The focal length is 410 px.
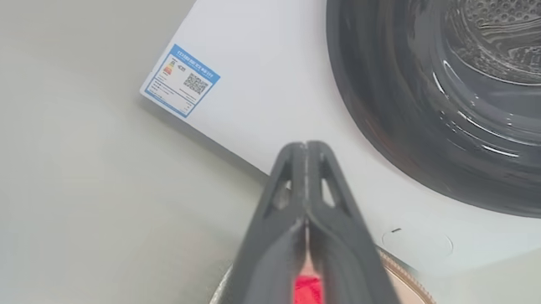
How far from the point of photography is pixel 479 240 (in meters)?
0.630

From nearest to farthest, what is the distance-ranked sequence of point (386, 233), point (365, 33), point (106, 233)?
point (365, 33) < point (106, 233) < point (386, 233)

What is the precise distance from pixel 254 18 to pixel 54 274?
347mm

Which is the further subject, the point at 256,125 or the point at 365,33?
the point at 256,125

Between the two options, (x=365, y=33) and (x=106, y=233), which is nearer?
(x=365, y=33)

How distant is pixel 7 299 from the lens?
1.405 ft

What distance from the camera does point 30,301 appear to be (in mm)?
438

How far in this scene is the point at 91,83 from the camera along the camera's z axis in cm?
59.9

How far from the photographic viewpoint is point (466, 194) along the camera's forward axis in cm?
47.7

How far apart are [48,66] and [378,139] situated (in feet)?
1.469

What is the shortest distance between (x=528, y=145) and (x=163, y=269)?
0.453 m

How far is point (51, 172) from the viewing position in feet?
1.675

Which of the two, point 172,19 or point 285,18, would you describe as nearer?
point 285,18

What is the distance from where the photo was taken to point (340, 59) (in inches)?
16.34

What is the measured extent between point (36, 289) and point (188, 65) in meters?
0.297

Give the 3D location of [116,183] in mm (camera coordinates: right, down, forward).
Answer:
(-194, 40, 547)

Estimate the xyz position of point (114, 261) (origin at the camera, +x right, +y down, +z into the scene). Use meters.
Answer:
(-0.179, 0.127, 0.500)

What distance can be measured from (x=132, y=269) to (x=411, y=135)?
36.1 cm

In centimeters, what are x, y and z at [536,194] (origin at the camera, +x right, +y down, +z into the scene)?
(29.6, 4.9, 43.0)

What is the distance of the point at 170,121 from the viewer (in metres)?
0.639

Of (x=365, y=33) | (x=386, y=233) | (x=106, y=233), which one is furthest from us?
(x=386, y=233)

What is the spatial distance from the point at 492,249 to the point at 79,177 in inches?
24.11

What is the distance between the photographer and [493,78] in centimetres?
43.0
